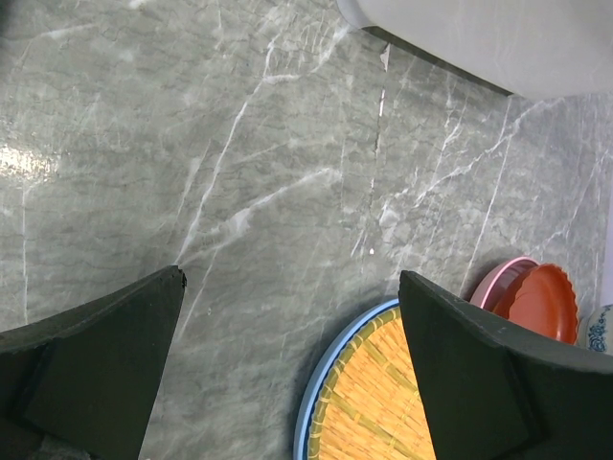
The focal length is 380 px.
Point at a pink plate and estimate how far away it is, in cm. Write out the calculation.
Pixel: (488, 294)
Edges: (492, 270), (508, 286)
Apparent size = sqrt((508 - 492)^2 + (286 - 270)^2) = 23 px
Physical size: about 2.3 cm
Distance from the camera = focal length * physical size / apparent size = 380 * 2.3 / 23 = 38.0 cm
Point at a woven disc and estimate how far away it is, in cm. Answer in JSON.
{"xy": [369, 416], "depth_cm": 29.8}
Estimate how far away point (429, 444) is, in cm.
33.5
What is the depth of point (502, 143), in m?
0.43
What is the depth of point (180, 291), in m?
0.15
